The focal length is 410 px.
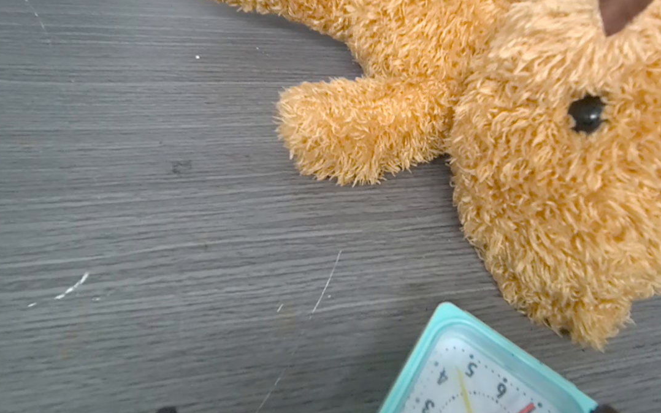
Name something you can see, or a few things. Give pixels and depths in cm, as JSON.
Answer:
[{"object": "teddy bear", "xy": [558, 75], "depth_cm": 12.1}]

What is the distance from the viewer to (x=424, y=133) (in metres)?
0.177

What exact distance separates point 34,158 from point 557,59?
0.214 m

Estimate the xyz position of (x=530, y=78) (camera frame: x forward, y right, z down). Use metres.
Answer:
(0.126, 0.066, -0.039)

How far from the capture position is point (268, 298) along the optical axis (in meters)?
0.164

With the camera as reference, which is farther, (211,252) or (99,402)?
(211,252)

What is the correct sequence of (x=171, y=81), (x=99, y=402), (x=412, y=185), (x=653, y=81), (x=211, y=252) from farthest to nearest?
(x=171, y=81)
(x=412, y=185)
(x=211, y=252)
(x=99, y=402)
(x=653, y=81)

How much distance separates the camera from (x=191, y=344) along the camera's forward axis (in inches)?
6.08

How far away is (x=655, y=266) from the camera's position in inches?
4.75

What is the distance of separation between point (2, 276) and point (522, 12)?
202 millimetres

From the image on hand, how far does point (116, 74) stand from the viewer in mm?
232

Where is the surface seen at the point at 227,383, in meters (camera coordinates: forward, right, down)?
(0.147, -0.033, 0.055)

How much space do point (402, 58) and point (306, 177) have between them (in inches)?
2.67

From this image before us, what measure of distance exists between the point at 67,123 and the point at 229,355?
13.4 centimetres

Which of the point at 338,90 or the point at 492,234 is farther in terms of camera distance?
the point at 338,90

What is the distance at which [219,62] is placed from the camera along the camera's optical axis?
0.241 meters

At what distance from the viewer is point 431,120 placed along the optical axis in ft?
0.578

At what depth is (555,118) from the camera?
12.8 cm
